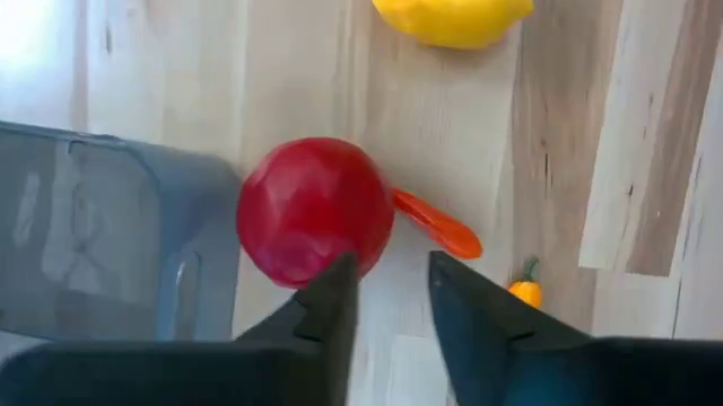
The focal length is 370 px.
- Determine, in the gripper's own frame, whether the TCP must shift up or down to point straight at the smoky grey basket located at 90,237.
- Down.
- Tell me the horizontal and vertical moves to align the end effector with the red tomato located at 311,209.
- 1.2 inches to the left, 0.3 inches up.
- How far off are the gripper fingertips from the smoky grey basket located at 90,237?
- 7.5 inches.
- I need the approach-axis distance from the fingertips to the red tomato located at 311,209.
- 1.2 inches.
